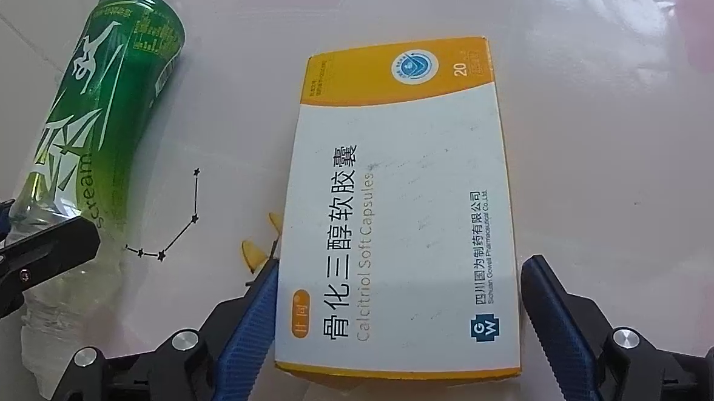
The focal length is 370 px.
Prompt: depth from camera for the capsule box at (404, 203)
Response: 10.5 cm

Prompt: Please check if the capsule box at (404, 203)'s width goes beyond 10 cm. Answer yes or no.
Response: No

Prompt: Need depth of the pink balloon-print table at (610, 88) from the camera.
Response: 14.5 cm

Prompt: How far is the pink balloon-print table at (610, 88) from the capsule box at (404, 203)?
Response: 11.0 cm

